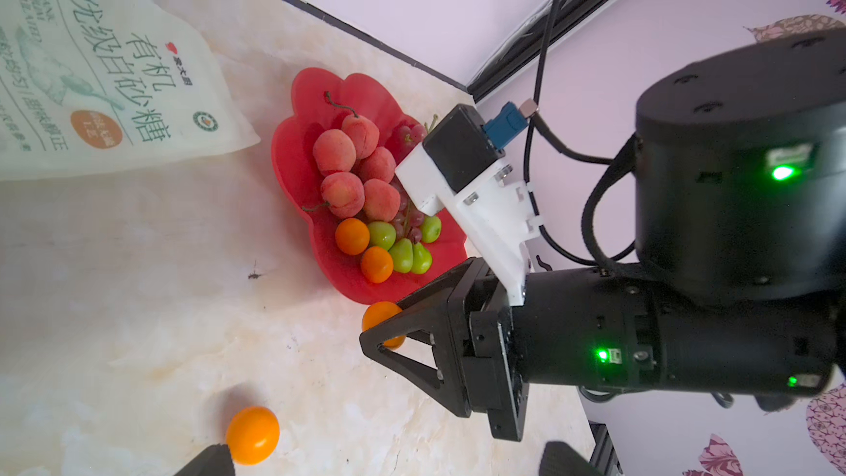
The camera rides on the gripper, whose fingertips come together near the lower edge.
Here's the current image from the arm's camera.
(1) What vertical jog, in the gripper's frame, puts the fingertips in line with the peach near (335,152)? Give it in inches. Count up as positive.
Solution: 1.9
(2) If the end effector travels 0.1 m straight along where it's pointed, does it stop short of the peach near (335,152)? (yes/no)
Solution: yes
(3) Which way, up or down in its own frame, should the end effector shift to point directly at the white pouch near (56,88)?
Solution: up
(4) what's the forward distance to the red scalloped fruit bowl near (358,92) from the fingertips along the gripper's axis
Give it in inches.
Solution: 12.7
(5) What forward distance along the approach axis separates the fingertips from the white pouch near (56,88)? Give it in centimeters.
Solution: 16.6
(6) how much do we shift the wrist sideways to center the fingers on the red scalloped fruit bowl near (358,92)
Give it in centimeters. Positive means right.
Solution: -2.2
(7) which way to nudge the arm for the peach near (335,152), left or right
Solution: left
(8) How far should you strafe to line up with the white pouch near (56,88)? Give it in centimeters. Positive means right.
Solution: -19.6
